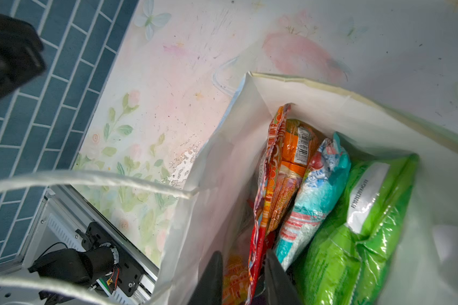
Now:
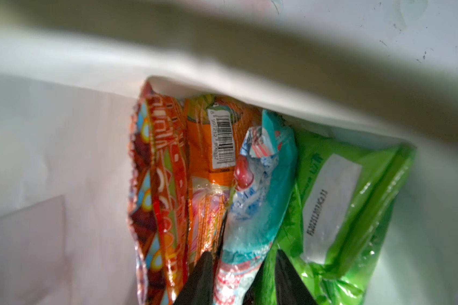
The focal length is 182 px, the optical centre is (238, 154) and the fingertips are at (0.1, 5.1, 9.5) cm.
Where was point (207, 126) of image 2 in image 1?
[295, 136]
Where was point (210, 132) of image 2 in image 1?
[297, 140]
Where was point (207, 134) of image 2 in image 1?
[294, 141]
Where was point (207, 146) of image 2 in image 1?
[293, 148]
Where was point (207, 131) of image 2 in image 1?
[295, 139]
